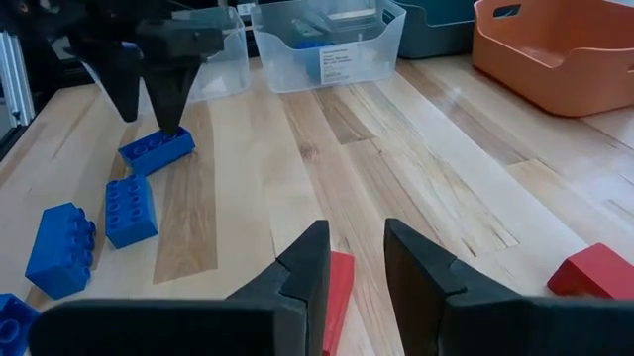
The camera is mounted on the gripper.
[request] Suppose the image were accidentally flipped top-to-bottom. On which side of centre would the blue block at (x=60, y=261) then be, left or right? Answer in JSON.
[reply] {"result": "left"}
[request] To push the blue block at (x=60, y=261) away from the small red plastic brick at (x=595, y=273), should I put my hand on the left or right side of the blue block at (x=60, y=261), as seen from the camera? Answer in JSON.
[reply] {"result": "right"}
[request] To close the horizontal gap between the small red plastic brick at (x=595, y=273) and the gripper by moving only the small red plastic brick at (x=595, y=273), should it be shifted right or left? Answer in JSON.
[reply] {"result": "left"}
